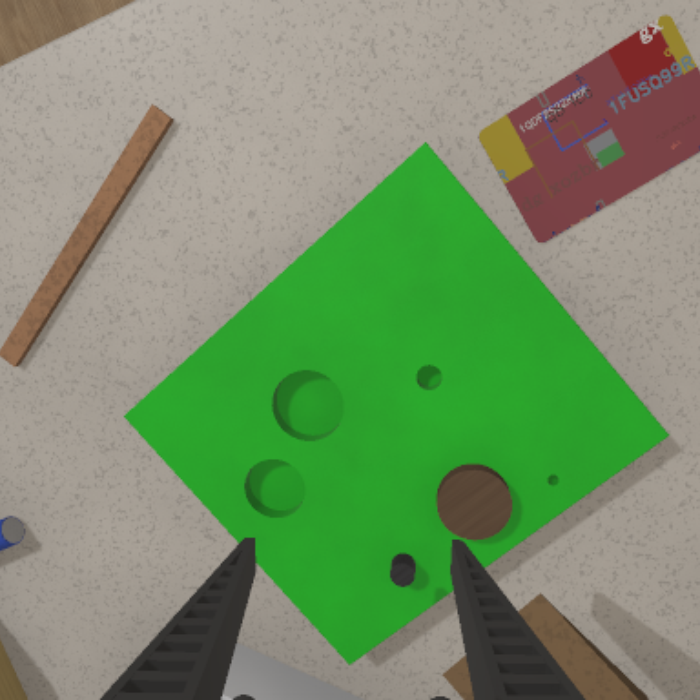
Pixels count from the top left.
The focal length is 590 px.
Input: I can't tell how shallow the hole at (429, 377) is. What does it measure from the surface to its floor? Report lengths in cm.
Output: 0.8 cm
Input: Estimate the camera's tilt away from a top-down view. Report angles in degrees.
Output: 13 degrees
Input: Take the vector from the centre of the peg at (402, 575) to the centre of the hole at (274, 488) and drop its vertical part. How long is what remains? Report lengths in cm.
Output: 6.7 cm
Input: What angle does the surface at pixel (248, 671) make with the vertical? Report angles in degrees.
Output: 0 degrees
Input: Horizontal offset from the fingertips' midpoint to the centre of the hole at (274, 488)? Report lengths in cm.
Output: 4.8 cm
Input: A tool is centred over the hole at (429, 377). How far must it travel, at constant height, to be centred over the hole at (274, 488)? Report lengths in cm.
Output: 8.6 cm
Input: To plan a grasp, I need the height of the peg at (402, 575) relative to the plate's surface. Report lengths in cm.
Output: 0.9 cm
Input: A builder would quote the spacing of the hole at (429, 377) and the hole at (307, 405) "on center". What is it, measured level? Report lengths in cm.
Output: 5.4 cm
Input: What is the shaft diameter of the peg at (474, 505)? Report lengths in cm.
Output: 3.2 cm
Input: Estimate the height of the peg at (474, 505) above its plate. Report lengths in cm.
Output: 0.7 cm
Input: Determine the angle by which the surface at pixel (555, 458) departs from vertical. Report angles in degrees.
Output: 90 degrees
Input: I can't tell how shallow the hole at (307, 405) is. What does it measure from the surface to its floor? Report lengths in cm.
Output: 0.8 cm
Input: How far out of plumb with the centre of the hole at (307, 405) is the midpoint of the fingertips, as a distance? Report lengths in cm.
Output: 3.9 cm
